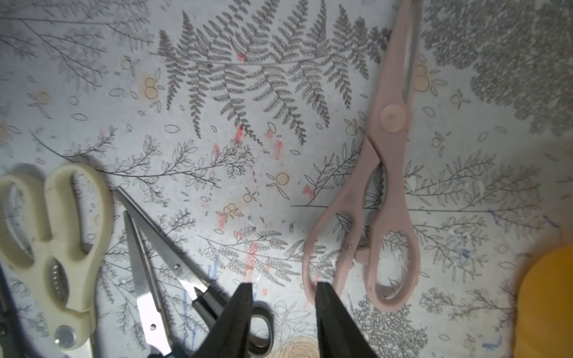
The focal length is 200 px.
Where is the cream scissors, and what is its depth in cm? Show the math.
Position in the image: (50, 217)
Endpoints: (56, 169), (56, 343)
Apparent span = 343 - 169 = 174 px
Real span ~ 11.5 cm
Depth = focal length * real span / apparent span = 200 * 11.5 / 174 = 13.2 cm
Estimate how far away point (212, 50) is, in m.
0.134
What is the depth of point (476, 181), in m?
0.132
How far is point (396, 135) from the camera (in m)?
0.133
